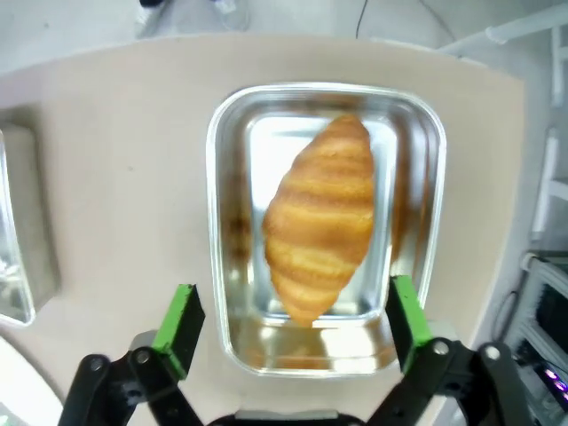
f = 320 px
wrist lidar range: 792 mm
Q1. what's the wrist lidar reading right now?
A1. 792 mm

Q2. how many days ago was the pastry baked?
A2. can't tell from a photo

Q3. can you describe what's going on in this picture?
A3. a croissant is sitting in a shiny metal tray on a beige tabletop, with two gripper fingers reaching in from the bottom. part of another metal container shows at the left edge, along with a white curved object near the lower left corner. there's a pale floor and some white framework around the table.

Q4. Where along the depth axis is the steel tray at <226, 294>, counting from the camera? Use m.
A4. 0.19 m

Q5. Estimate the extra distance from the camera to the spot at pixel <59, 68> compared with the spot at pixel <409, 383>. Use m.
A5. 0.12 m

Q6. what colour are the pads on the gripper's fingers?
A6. the pads on the gripper's fingers are bright green.

